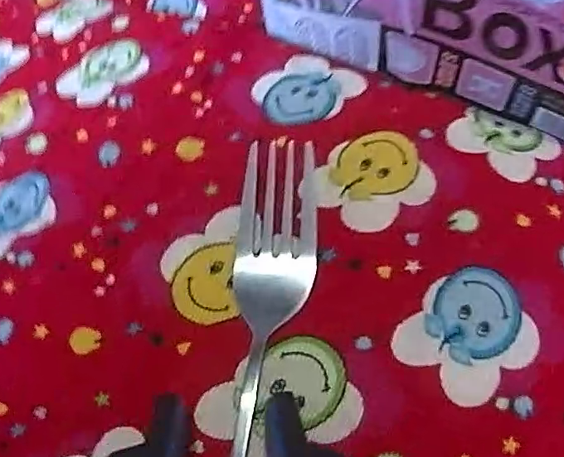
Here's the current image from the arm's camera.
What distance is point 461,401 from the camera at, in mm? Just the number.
121
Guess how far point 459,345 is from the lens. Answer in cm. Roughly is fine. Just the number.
13
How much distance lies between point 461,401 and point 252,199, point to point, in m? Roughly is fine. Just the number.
0.09
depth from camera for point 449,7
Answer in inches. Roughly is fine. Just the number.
6
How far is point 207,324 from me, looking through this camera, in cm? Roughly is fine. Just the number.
14
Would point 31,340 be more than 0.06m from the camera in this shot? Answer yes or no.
Yes
